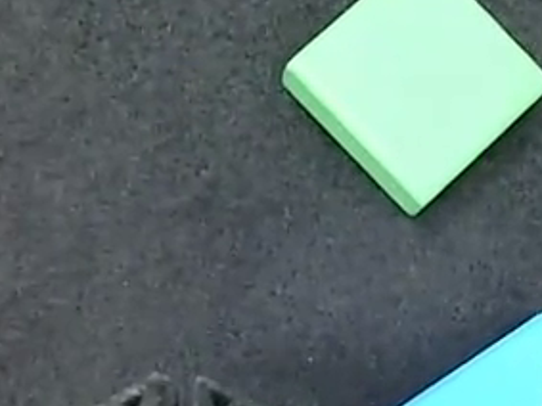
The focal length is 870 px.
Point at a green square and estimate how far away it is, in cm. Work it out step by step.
Pixel: (416, 81)
Edges: (344, 146), (485, 11)
Apparent span = √((485 − 344)² + (146 − 11)²) = 195 px
True span ≈ 3.7 cm
Distance = focal length × true span / apparent span = 870 × 3.7 / 195 = 16.5 cm
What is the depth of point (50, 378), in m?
0.151
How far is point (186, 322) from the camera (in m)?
0.155
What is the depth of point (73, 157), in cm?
15.7
